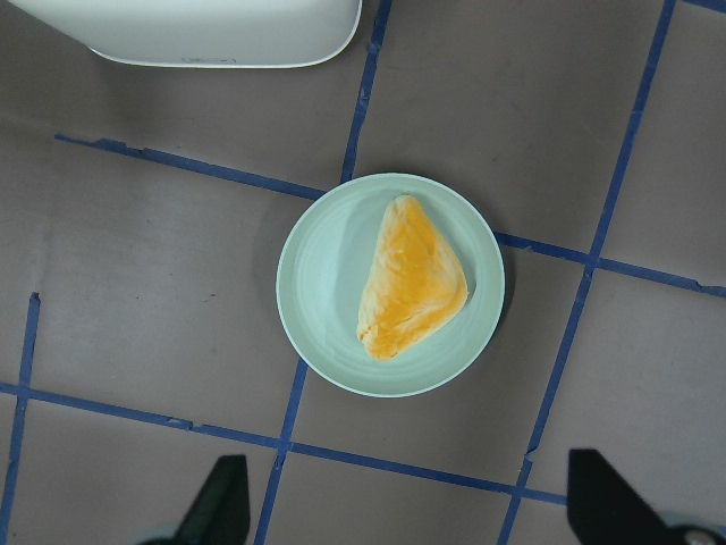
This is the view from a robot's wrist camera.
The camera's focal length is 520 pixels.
How far is the pale green plate at <319, 283> from where the picture was taken? Use centimeters. Leave out the unit.
47
From where this photo was taken, how far away is the surface at <290, 402>? Use centimeters. Leave out the unit.
50
Please give distance of the pale green plate at <319, 283> from the surface at <290, 402>. Use centimeters. Leave out the unit.
12
Estimate how far from the lens the surface at <598, 293> is. Use centimeters. Leave out the unit.
49
Which is closer to where the photo was taken from, the surface at <663, 502> or the surface at <436, 186>?
surface at <436, 186>
Looking at this photo, what's the depth of the surface at <322, 338>? Use centimeters. Leave out the unit.
48
In this picture, how far from the camera is the surface at <140, 475>? Use centimeters. Leave out the unit.
50
